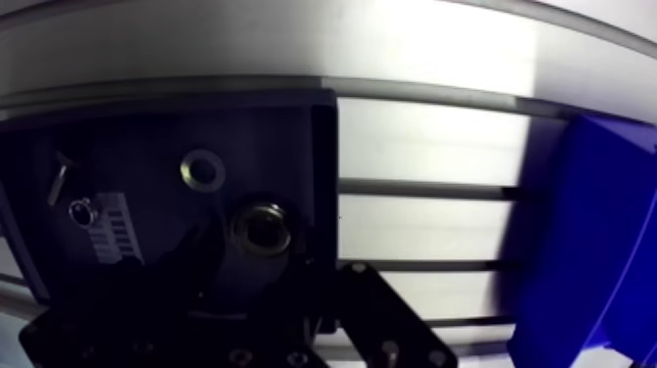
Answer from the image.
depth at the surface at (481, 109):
17.0 cm
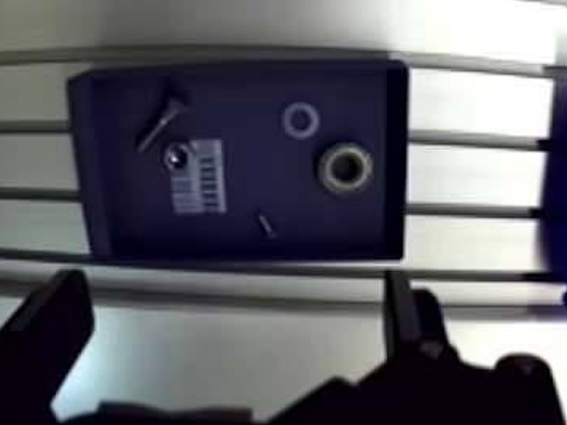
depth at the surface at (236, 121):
38.5 cm
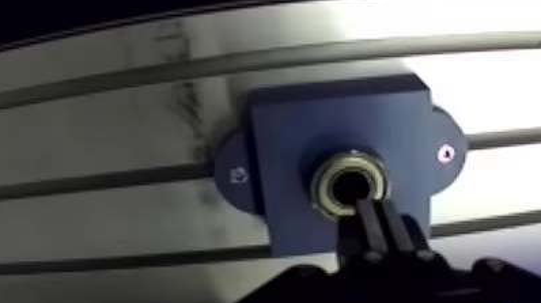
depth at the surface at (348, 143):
21.7 cm
